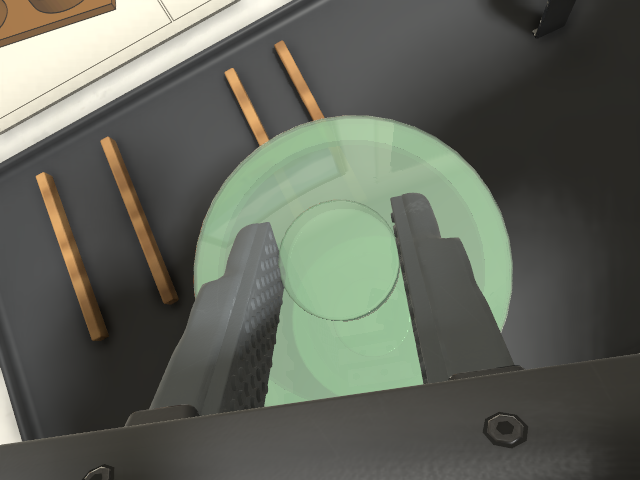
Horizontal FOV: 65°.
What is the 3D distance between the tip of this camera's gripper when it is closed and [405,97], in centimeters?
14.4

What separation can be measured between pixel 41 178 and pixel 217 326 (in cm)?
23.5

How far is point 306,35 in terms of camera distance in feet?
0.939

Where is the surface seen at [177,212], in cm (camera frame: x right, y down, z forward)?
(-8.0, -1.5, 27.9)

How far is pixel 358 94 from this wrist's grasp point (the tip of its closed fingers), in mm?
145

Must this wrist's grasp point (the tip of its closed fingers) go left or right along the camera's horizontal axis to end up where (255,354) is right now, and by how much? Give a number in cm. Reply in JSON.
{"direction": "left", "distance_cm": 1.9}

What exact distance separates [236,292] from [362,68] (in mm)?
196

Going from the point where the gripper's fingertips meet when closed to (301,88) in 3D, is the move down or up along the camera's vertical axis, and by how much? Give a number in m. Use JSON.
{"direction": "up", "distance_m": 0.082}

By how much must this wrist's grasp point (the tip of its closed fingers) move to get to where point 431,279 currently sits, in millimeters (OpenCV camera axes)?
(18, 9, -48)

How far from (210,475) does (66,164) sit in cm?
28.5

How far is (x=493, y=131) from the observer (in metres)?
0.257

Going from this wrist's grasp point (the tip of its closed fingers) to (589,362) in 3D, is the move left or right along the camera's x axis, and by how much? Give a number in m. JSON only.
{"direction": "right", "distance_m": 0.028}

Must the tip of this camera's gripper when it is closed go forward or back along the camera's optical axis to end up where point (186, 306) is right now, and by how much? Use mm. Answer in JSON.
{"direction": "forward", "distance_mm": 115}

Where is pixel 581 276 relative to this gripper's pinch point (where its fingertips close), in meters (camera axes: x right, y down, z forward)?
(0.119, 0.018, 0.084)

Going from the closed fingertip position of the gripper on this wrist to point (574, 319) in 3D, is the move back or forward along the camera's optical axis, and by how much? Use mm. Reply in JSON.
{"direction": "forward", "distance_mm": 81}

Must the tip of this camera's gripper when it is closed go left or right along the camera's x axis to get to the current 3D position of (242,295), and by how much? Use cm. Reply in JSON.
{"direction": "left", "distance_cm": 2.3}

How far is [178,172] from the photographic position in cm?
28.4

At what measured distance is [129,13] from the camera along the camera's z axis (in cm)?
28.6

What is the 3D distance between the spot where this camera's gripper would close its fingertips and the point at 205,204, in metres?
0.143

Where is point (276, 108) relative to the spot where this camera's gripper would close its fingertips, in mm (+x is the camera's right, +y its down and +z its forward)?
(-29, -73, 128)
